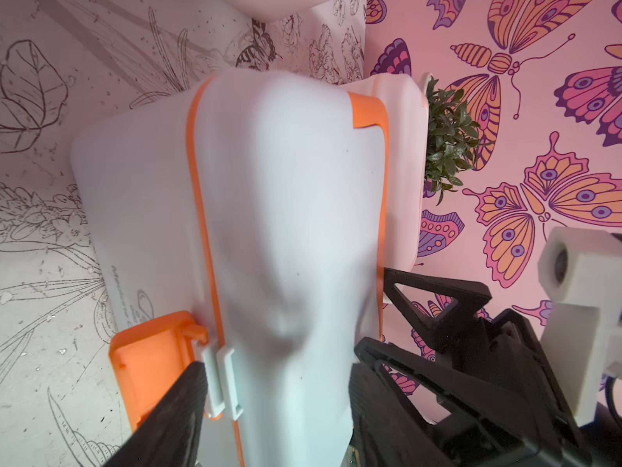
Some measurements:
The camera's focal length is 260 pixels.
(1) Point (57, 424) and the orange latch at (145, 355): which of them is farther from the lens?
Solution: point (57, 424)
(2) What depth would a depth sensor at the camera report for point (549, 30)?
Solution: 483 millimetres
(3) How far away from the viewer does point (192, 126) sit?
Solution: 79 millimetres
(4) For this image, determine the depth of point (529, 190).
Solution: 531 millimetres
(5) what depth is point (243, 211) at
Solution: 82 millimetres
